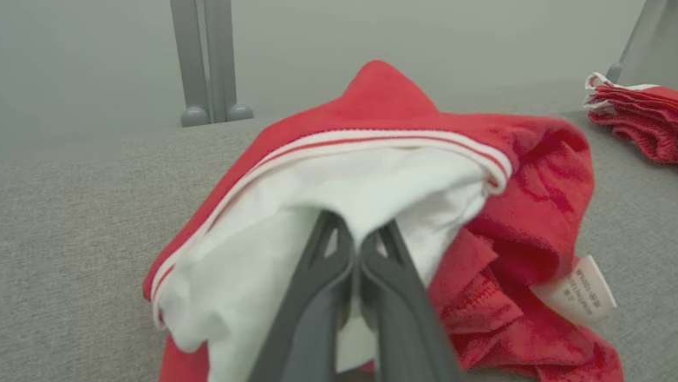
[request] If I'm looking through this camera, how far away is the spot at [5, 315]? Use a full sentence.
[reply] The spot at [5, 315] has a depth from the camera of 20 cm.
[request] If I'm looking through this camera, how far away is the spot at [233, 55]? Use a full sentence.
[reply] The spot at [233, 55] has a depth from the camera of 63 cm.
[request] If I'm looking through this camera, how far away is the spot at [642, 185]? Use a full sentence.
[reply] The spot at [642, 185] has a depth from the camera of 34 cm.
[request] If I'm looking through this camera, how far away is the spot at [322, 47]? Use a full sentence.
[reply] The spot at [322, 47] has a depth from the camera of 68 cm.
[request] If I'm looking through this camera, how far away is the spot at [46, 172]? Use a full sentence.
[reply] The spot at [46, 172] has a depth from the camera of 29 cm.
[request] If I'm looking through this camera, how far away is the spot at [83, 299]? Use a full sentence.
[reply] The spot at [83, 299] has a depth from the camera of 21 cm.
